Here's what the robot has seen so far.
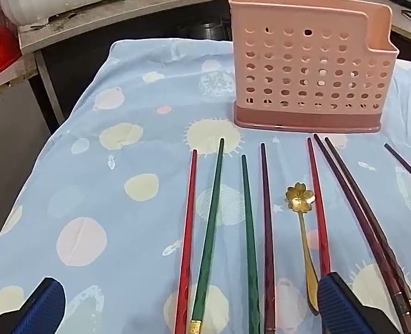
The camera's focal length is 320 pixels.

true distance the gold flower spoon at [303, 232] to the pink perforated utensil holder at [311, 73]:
16.5cm
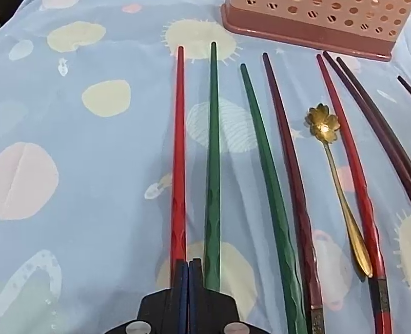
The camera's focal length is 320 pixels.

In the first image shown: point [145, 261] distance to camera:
24.0cm
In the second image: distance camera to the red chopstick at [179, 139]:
18.9cm
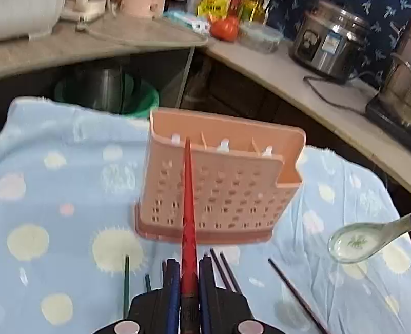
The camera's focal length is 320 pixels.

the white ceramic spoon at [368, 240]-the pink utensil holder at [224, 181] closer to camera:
the white ceramic spoon
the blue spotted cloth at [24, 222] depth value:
33.6cm
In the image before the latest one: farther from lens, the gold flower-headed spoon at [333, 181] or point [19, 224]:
the gold flower-headed spoon at [333, 181]
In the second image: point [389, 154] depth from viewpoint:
20.6cm
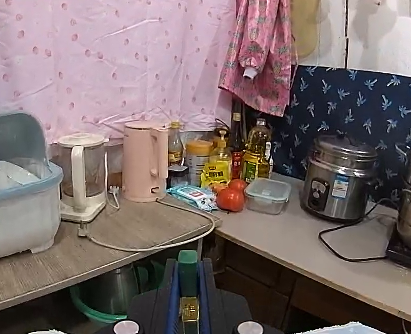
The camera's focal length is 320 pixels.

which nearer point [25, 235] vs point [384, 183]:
point [25, 235]
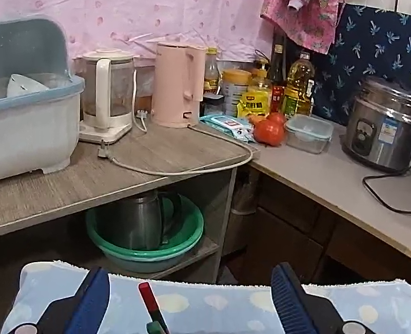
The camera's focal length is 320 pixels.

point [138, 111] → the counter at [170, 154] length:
30.0cm
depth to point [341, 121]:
127.4cm
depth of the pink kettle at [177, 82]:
87.0cm
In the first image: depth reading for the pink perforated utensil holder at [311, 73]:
30.9cm
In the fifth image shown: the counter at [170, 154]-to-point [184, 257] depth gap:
16.5cm
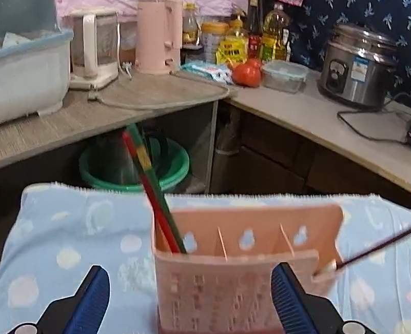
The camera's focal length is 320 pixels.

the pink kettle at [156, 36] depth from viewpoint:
90.5cm
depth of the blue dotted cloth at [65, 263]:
37.9cm
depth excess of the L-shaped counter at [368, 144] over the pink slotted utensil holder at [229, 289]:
47.2cm
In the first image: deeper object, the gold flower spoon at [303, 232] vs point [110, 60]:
point [110, 60]
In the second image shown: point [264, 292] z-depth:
14.1cm
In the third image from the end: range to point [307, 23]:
129.5cm
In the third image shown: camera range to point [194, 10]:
110.1cm
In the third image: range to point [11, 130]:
43.6cm
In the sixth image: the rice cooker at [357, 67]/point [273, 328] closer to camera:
point [273, 328]
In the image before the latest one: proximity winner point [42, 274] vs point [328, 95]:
point [42, 274]
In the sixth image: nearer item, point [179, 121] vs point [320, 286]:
point [320, 286]
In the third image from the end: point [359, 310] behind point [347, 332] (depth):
16.5cm
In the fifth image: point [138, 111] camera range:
97.9cm
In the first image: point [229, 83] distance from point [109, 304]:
33.5cm
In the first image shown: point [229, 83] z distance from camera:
43.9cm
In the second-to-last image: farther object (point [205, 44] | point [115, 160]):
point [205, 44]
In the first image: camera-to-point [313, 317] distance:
19.8cm
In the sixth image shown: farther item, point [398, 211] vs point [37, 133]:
point [37, 133]
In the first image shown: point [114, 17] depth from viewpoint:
60.7cm
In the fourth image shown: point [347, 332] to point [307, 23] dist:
126.3cm
